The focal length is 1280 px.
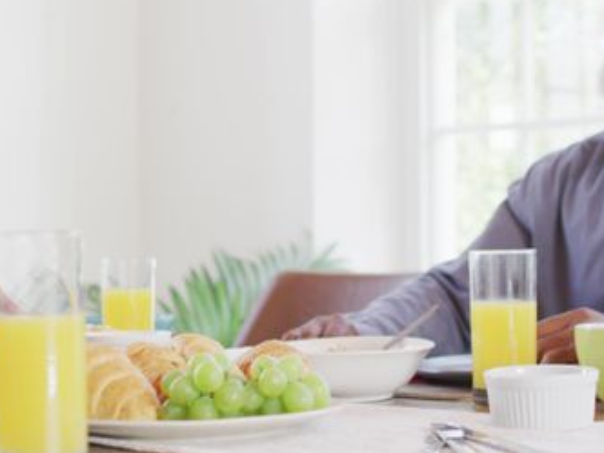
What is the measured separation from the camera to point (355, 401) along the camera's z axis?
1.38 metres

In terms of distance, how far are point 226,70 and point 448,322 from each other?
2.50 m

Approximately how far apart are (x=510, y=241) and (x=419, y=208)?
1925 mm

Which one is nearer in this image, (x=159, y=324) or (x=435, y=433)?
(x=435, y=433)

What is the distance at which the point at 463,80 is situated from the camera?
430cm

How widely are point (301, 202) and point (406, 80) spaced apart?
0.57m

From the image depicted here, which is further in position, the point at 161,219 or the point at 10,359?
the point at 161,219

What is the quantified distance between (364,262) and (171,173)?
32.9 inches

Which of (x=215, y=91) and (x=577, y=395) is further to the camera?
(x=215, y=91)

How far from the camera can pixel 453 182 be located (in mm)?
4316

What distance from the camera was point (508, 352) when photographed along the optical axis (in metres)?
1.40

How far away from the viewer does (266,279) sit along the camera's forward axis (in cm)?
410

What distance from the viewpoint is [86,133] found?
15.1ft

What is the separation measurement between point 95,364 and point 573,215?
1.38 m

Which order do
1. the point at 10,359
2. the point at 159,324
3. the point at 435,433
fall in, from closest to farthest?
1. the point at 10,359
2. the point at 435,433
3. the point at 159,324

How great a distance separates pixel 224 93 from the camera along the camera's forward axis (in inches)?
176

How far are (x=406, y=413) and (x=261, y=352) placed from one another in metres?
0.16

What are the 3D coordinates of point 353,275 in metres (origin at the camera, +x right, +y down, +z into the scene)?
(0.10, 0.09, 2.42)

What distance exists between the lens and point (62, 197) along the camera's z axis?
14.8 feet

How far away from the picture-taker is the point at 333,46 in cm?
425

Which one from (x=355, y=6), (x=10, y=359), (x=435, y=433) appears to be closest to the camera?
(x=10, y=359)

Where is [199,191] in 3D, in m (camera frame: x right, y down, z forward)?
(-0.37, -0.12, 4.55)

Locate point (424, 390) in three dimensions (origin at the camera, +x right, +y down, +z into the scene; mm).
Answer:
(145, 193, 1506)
